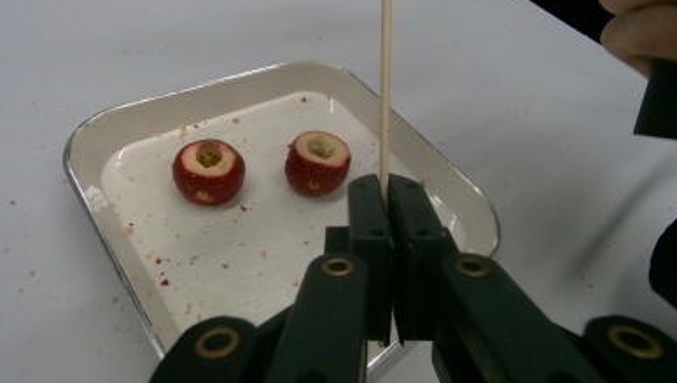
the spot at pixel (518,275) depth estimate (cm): 18.4
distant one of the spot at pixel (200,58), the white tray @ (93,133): spot at pixel (200,58)
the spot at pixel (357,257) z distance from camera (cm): 7.3
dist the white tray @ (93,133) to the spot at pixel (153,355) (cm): 9.6
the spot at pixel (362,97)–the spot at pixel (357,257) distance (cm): 16.3
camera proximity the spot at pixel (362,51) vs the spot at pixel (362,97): spot at pixel (362,97)
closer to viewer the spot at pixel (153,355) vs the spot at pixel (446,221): spot at pixel (153,355)
